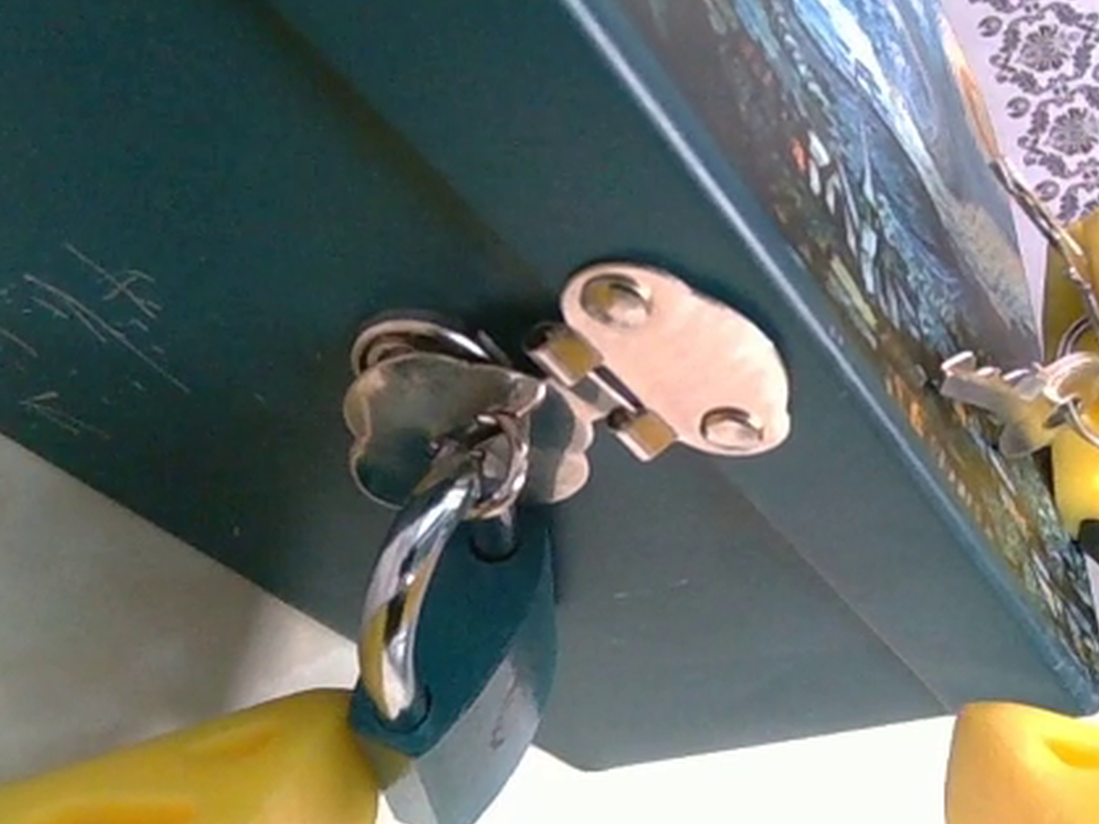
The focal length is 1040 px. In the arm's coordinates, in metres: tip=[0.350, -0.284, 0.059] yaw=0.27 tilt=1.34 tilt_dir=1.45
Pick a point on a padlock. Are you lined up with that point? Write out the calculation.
Padlock: at (457, 618)
Where the gripper would land, going straight down: (510, 776)
Error right in the picture ≈ -0.016 m
Error up in the picture ≈ 0.009 m
Picture right, in the arm's axes = (cos(yaw), sin(yaw)) = (cos(0.27), sin(0.27)) = (0.964, 0.267)
Picture up, in the arm's axes = (-sin(yaw), cos(yaw)) = (-0.267, 0.964)
Move = error right × picture right + error up × picture up = -0.016 × (0.964, 0.267) + 0.009 × (-0.267, 0.964) = (-0.018, 0.004) m
Goal = tip + move = (0.350, -0.284) + (-0.018, 0.004) = (0.332, -0.280) m
Distance to move = √((-0.018)² + 0.004²) = 0.018 m
Lined up (within 0.02 m)? 0.018 < 0.02, so yes
